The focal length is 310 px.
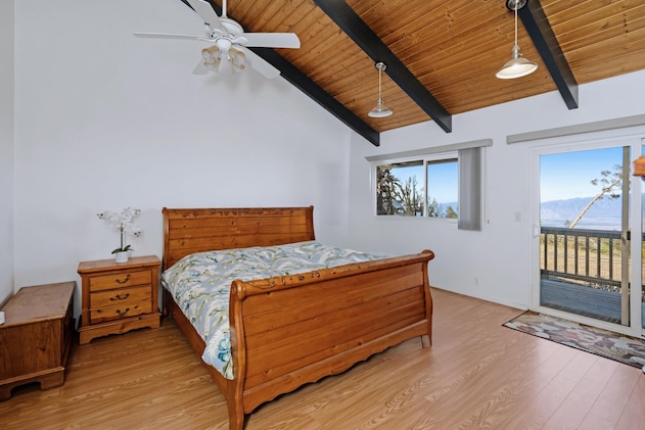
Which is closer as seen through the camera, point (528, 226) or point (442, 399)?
point (442, 399)

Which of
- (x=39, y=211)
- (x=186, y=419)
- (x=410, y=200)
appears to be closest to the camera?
(x=186, y=419)

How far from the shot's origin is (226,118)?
419 centimetres

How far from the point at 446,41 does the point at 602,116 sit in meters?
1.80

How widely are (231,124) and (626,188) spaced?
181 inches

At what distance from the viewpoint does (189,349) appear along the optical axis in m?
2.81

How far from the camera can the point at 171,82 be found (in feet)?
12.3

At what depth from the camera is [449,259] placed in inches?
183

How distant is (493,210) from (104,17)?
16.9 ft

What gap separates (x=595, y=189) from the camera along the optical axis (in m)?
3.43

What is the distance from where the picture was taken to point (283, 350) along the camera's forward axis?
77.5 inches

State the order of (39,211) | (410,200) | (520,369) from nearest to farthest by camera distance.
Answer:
(520,369) < (39,211) < (410,200)

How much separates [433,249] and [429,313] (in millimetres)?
2089

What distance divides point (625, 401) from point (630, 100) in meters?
2.79

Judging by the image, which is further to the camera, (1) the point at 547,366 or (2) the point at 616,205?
(2) the point at 616,205

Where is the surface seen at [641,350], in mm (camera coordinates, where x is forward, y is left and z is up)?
(2801, -2869, -1223)

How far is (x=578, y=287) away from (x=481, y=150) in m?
2.04

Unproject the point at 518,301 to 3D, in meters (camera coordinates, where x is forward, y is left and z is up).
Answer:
(3.92, -2.47, -1.10)

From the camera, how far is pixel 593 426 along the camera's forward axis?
185 cm

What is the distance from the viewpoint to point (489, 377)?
237 cm

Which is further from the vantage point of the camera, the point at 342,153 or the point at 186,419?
the point at 342,153

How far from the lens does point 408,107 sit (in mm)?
4675

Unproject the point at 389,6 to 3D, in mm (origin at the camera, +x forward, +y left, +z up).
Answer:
(3160, -687, 2123)
